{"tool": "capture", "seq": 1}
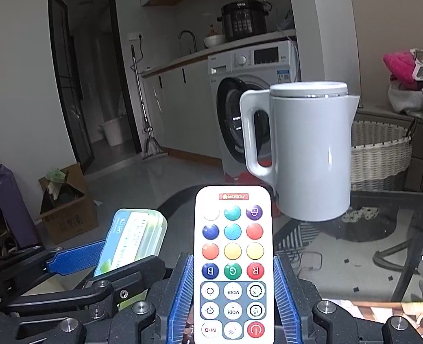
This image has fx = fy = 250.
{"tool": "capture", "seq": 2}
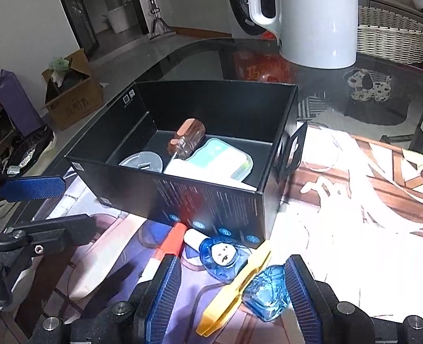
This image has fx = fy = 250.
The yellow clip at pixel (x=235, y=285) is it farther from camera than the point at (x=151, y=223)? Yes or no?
No.
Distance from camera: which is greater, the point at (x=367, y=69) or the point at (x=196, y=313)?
The point at (x=367, y=69).
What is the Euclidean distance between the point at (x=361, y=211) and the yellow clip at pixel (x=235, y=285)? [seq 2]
12.5 centimeters.
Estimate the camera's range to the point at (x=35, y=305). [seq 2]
18.1 centimeters.
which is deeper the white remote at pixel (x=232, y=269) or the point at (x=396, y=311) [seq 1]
The point at (x=396, y=311).
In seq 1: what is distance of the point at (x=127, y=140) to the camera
340.7 centimeters.
